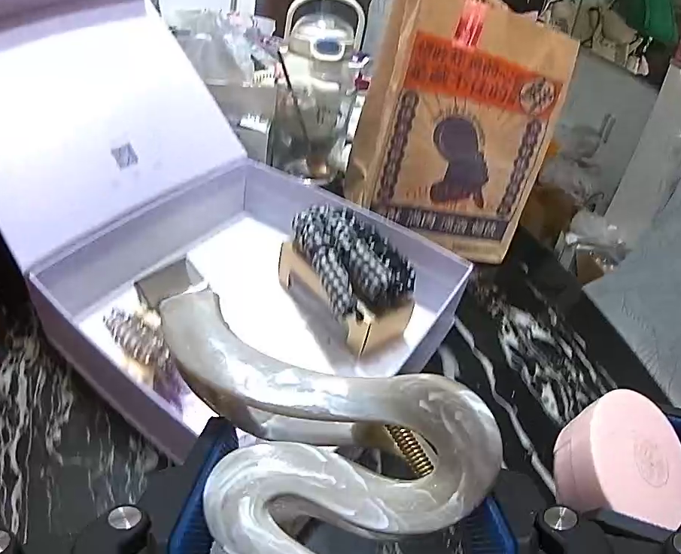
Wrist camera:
Work out how far the point at (665, 89) is from the camera's viewpoint.
A: 1.312 m B: 0.771 m
A
0.2 m — is the point at (193, 312) closer than that to the camera?
A: No B: Yes
B
Checking: how far is the point at (95, 92) from my camera right now?
A: 0.166 m B: 0.312 m
B
What distance is the point at (43, 7) from the camera at?
A: 0.533 m B: 0.159 m C: 0.291 m
C
Is the point at (351, 232) more in the foreground than the point at (287, 388)?
A: No B: Yes
A
